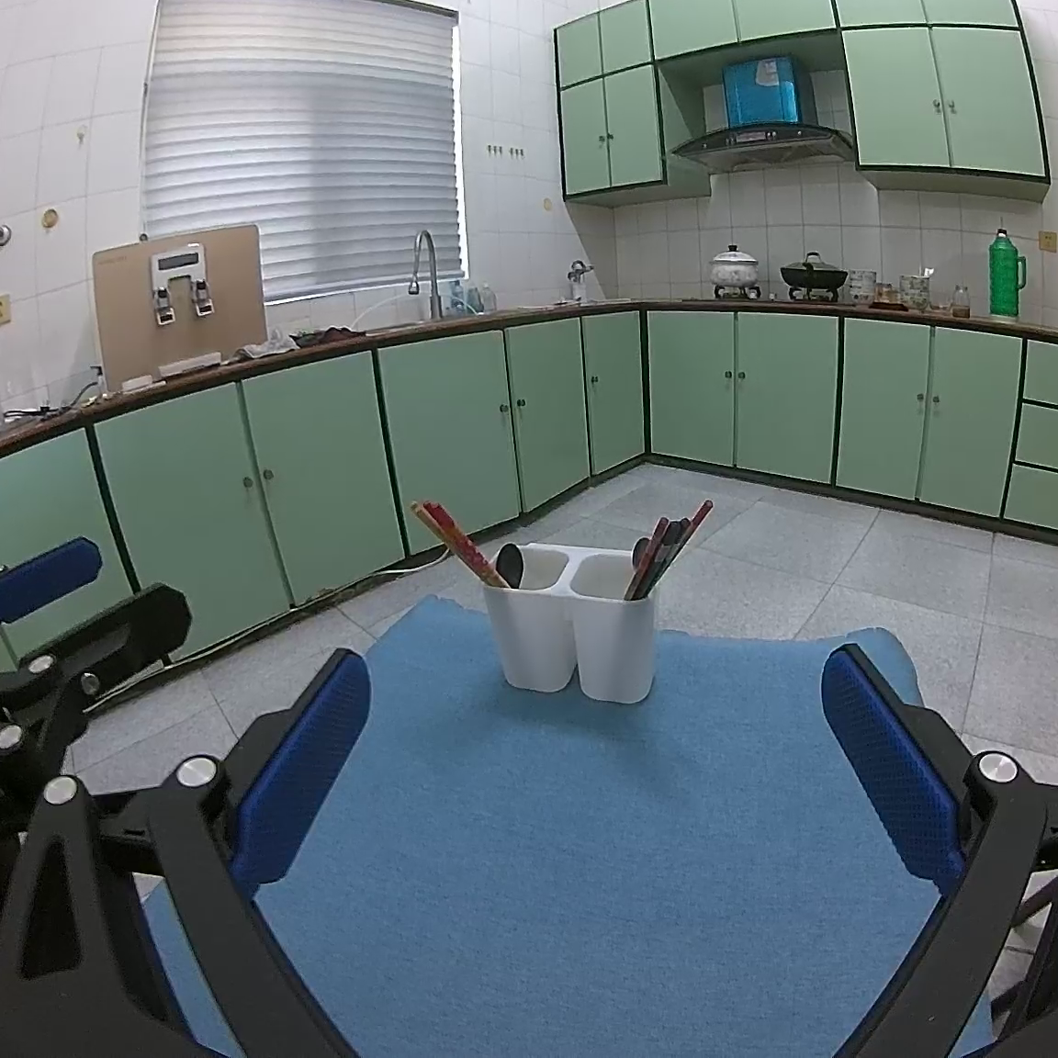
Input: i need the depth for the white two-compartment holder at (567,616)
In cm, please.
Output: 45.8
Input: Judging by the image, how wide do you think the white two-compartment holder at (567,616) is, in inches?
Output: 5.6
